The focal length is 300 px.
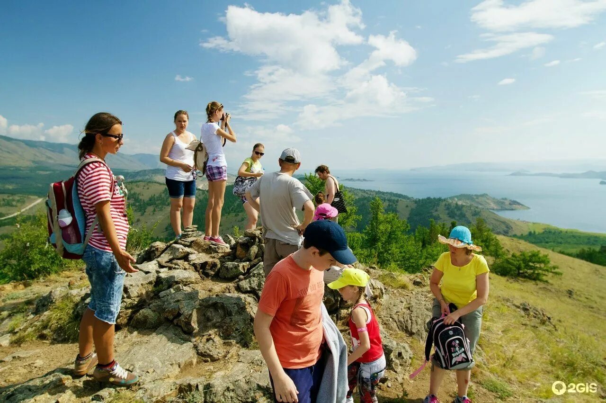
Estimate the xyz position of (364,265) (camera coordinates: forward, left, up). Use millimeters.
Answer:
(9672, -2016, -2101)

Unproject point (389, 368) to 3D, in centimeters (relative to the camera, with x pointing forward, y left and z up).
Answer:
(520, -152, -292)

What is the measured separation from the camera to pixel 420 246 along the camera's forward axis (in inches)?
1805

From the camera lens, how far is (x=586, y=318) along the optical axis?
33.7 metres

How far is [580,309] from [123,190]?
52.5m

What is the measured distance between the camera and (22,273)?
13438 mm

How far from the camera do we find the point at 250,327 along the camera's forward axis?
17.3 ft

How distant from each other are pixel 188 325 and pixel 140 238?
927 centimetres

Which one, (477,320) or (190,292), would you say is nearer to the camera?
(477,320)

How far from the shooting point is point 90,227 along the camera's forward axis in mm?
3043

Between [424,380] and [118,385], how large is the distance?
4759 millimetres

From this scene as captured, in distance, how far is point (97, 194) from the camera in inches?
116

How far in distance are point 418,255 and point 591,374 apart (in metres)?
30.1

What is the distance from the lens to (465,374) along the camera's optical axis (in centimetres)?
424

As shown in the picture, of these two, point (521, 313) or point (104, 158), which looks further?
point (521, 313)

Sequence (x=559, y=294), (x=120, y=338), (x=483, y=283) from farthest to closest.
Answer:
1. (x=559, y=294)
2. (x=120, y=338)
3. (x=483, y=283)

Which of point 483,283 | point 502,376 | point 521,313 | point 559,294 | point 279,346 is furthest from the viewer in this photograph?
point 559,294

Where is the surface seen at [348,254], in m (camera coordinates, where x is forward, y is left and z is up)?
(2.29, -0.35, -0.41)

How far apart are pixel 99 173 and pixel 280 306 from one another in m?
2.27

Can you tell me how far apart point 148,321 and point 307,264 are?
4190 mm

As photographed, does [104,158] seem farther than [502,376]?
No

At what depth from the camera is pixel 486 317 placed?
8969 millimetres

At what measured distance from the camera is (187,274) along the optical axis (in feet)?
20.7
